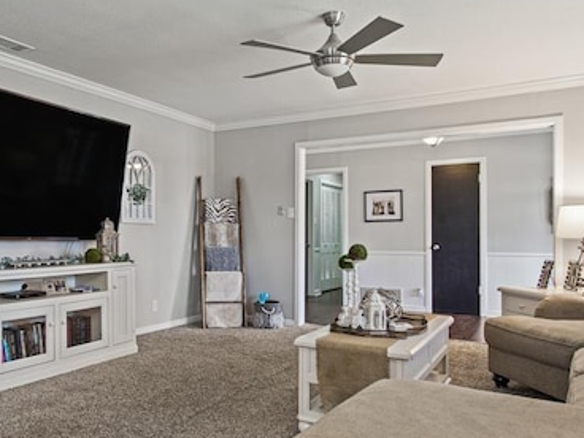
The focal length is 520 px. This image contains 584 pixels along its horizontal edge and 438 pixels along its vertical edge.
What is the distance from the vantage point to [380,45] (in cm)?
398

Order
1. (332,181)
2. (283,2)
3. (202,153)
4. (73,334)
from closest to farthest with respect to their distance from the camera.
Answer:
(283,2) → (73,334) → (202,153) → (332,181)

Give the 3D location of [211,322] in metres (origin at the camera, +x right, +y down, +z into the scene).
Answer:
(-0.91, 1.17, 5.75)

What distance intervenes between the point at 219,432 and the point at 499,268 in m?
5.33

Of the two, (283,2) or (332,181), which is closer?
(283,2)

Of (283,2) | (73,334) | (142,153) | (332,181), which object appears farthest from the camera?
(332,181)

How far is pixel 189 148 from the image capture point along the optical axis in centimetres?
611

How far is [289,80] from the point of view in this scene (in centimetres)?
473

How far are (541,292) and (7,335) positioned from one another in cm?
408

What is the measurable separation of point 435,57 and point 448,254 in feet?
14.6

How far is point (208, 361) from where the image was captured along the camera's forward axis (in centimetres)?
415

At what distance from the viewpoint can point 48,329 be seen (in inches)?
143

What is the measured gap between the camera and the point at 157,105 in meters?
5.50

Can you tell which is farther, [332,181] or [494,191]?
[332,181]

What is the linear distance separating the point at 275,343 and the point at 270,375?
114 cm

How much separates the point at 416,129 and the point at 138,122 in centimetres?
284

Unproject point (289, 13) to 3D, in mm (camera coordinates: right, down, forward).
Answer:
(-30, -1270, 3335)

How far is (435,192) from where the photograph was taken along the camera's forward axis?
735 centimetres

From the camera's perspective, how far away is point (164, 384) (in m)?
3.45

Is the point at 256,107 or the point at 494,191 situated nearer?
the point at 256,107

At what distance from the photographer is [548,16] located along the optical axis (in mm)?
3592

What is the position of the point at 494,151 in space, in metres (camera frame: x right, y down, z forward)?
(2.54, -0.84, 7.05)

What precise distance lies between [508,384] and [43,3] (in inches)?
152
